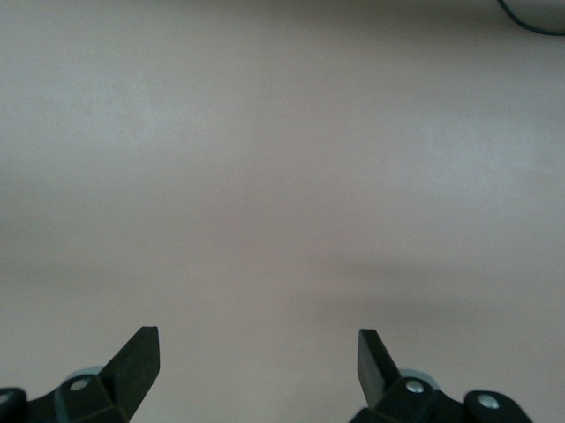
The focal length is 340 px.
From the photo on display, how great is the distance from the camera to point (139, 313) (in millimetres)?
582

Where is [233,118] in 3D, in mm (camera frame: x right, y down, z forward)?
(-83, -153, 552)

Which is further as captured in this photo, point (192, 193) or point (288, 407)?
point (288, 407)

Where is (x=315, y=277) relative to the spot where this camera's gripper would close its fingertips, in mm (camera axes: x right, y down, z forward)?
(64, 51, 424)

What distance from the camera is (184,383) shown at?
60.0 centimetres

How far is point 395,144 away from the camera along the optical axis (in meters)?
0.57

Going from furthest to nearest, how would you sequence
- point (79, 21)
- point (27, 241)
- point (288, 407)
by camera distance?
1. point (288, 407)
2. point (27, 241)
3. point (79, 21)

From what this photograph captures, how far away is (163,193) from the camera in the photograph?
561 millimetres

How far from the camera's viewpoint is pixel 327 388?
2.008 ft

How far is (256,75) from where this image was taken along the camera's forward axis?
1.791ft

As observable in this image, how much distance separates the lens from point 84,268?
0.57 meters

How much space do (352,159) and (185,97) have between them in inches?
11.38

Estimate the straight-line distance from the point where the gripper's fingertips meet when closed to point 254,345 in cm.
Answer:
46.9

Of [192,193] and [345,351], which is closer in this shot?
[192,193]

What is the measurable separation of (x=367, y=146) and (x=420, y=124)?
0.315ft

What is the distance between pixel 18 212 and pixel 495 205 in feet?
2.63

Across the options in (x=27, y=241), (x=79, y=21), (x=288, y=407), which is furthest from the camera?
(x=288, y=407)

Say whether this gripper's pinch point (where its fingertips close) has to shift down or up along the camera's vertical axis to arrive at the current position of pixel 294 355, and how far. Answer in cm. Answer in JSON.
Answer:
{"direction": "down", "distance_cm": 19.3}

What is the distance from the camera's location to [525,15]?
0.55 m

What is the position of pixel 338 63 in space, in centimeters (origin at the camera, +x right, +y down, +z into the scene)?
(8.7, -24.1, 54.9)

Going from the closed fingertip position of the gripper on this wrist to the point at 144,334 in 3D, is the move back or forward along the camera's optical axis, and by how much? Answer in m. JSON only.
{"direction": "back", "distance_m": 0.024}

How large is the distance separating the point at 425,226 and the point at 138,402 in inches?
21.62

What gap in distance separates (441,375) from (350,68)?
22.29 inches

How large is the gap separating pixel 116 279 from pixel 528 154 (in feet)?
2.40

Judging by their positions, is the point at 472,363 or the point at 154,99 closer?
the point at 154,99

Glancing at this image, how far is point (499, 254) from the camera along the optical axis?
59.7cm

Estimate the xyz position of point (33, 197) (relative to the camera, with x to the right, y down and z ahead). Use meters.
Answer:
(-0.411, -0.025, 0.552)
